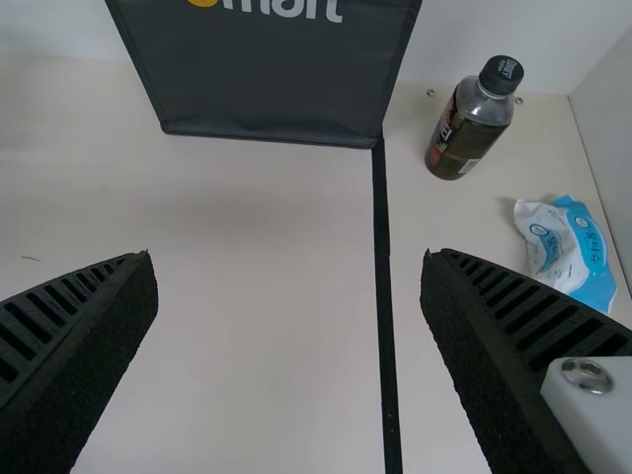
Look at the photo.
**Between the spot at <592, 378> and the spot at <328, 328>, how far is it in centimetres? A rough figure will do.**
38

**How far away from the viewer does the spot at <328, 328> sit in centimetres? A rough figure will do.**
43

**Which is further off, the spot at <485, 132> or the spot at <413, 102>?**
spot at <413, 102>

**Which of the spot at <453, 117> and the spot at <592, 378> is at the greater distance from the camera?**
spot at <453, 117>

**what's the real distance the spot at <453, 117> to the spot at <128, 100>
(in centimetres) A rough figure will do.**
44

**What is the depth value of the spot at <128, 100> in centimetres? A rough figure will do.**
55

